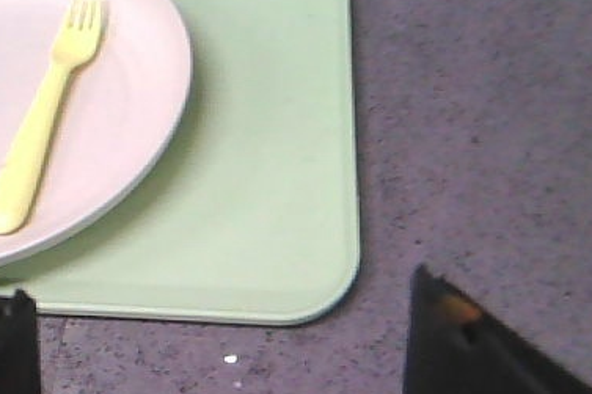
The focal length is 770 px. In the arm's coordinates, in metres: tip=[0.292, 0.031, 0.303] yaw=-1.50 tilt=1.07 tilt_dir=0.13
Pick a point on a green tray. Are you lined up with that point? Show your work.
Green tray: pixel (236, 231)
Where the gripper would land if lowered straight down: below the picture
Error right in the picture ≈ -0.014 m
Error up in the picture ≈ 0.144 m
Picture right, in the arm's axes = (cos(yaw), sin(yaw)) = (cos(-1.50), sin(-1.50)) = (0.071, -0.997)
Picture up, in the arm's axes = (-sin(yaw), cos(yaw)) = (0.997, 0.071)
Move = error right · picture right + error up · picture up = -0.014 · (0.071, -0.997) + 0.144 · (0.997, 0.071) = (0.143, 0.024) m
New position = tip + move = (0.292, 0.031) + (0.143, 0.024) = (0.435, 0.055) m
Length of the move = √(0.143² + 0.024²) = 0.145 m
Lined up (within 0.02 m)? 0.145 ≥ 0.02, so no
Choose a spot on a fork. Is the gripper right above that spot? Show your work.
Fork: pixel (7, 207)
Where the gripper would land if lowered straight down: below the picture
Error right in the picture ≈ -0.122 m
Error up in the picture ≈ 0.162 m
Picture right, in the arm's axes = (cos(yaw), sin(yaw)) = (cos(-1.50), sin(-1.50)) = (0.071, -0.997)
Picture up, in the arm's axes = (-sin(yaw), cos(yaw)) = (0.997, 0.071)
Move = error right · picture right + error up · picture up = -0.122 · (0.071, -0.997) + 0.162 · (0.997, 0.071) = (0.153, 0.133) m
New position = tip + move = (0.292, 0.031) + (0.153, 0.133) = (0.445, 0.164) m
Length of the move = √(0.153² + 0.133²) = 0.203 m
Lined up (within 0.02 m)? 0.203 ≥ 0.02, so no
